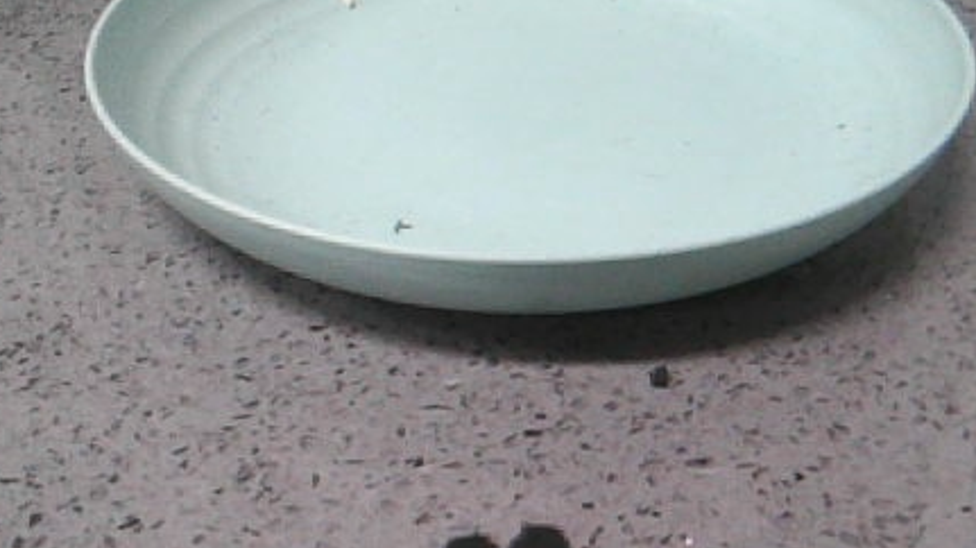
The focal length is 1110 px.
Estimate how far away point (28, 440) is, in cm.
18.9
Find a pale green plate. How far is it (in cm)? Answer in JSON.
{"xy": [517, 93], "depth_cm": 28.1}
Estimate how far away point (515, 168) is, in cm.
25.5
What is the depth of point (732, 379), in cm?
20.2
